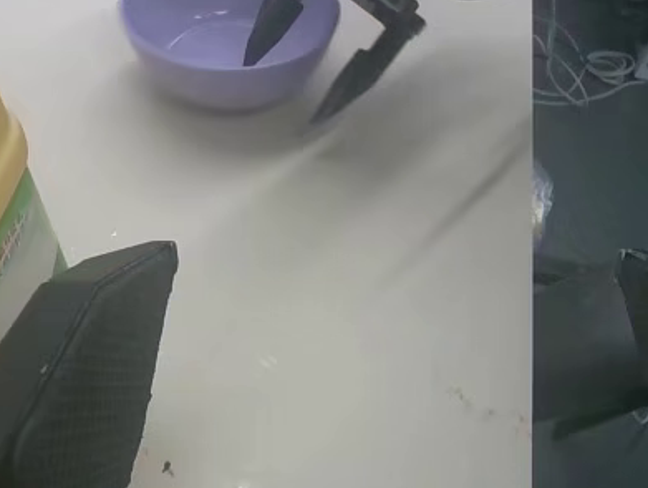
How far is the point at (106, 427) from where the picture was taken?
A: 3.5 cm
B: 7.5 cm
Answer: B
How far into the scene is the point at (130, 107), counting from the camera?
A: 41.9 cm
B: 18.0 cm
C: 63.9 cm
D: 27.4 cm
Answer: A
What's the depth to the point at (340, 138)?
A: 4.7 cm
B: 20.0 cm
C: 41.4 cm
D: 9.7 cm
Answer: C
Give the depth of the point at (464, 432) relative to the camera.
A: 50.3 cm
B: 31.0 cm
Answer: B
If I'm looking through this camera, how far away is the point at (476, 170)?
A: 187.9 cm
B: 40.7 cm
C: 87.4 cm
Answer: B
